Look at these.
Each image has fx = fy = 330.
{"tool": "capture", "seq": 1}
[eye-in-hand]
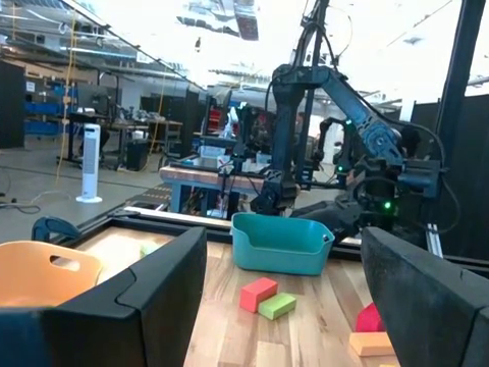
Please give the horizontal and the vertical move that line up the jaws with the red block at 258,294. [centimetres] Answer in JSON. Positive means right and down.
{"right_cm": -1, "down_cm": 27}

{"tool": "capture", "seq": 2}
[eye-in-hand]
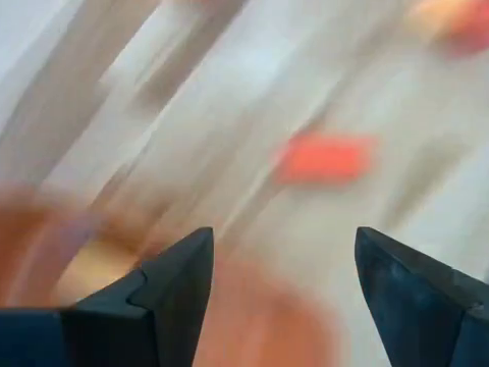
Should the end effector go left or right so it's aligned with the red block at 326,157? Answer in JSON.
{"value": "right"}

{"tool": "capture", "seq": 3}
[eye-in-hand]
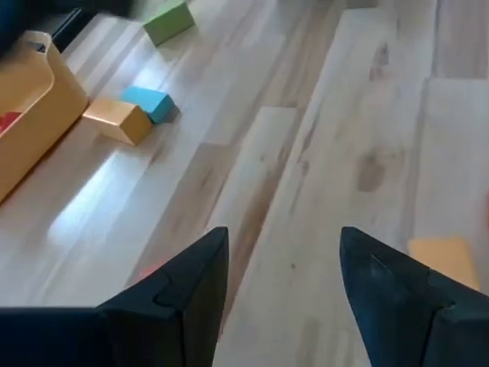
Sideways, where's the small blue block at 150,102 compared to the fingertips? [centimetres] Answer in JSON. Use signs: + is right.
{"right_cm": -12}

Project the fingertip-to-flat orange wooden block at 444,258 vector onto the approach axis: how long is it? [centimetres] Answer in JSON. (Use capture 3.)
{"value_cm": 6}

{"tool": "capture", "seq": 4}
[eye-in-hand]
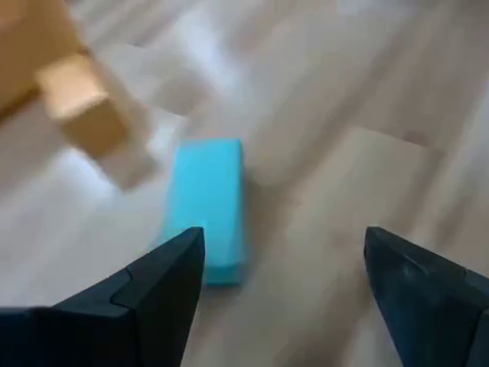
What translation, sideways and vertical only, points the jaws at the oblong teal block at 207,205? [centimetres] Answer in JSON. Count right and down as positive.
{"right_cm": -3, "down_cm": 0}

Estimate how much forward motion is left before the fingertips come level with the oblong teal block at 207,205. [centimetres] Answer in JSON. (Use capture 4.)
{"value_cm": 2}

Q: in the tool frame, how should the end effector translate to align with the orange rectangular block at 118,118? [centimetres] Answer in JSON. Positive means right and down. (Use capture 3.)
{"right_cm": -14, "down_cm": -1}

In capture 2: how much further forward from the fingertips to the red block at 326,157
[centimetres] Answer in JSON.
{"value_cm": 14}

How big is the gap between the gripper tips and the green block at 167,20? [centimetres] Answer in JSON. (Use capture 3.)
{"value_cm": 39}

